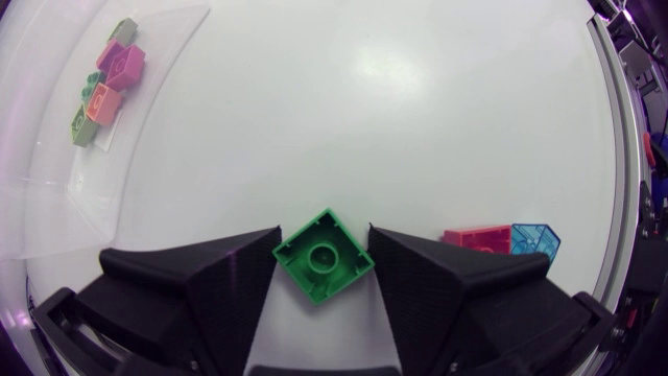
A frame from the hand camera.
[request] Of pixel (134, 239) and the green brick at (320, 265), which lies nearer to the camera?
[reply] Should be the green brick at (320, 265).
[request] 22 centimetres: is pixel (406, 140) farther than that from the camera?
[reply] No.
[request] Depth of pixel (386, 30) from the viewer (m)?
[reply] 0.135 metres.
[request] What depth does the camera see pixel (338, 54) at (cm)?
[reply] It's 13.4 centimetres away.
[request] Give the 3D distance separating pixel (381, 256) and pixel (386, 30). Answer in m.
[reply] I get 0.137 metres.
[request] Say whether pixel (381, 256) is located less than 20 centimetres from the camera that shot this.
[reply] Yes.
